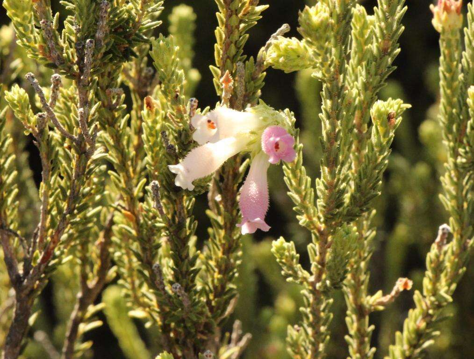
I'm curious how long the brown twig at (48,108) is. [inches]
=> 0.8 in
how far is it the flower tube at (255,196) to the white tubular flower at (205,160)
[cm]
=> 1.5 cm
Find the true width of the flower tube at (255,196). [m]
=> 0.007 m
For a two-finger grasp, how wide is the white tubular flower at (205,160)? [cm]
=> 0.7 cm
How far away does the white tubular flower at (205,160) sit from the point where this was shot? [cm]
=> 20.7 cm
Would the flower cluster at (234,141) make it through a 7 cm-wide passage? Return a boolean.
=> True
